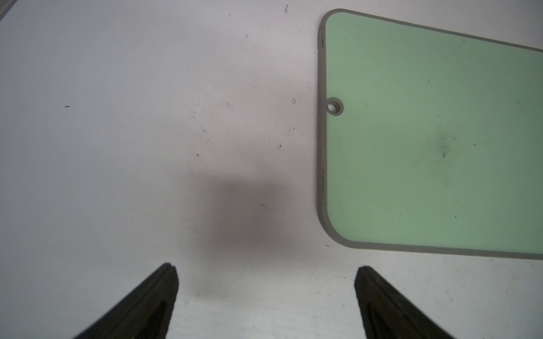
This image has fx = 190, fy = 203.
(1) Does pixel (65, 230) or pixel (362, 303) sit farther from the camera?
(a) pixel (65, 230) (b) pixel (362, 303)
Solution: (a)
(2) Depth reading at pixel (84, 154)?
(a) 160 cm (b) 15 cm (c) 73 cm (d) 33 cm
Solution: (b)
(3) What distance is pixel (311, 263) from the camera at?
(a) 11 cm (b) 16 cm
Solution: (b)
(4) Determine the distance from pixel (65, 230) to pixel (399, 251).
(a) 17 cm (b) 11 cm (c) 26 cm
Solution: (c)
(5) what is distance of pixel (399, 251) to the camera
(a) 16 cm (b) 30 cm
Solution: (a)
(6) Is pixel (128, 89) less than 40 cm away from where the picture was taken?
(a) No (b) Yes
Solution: (b)
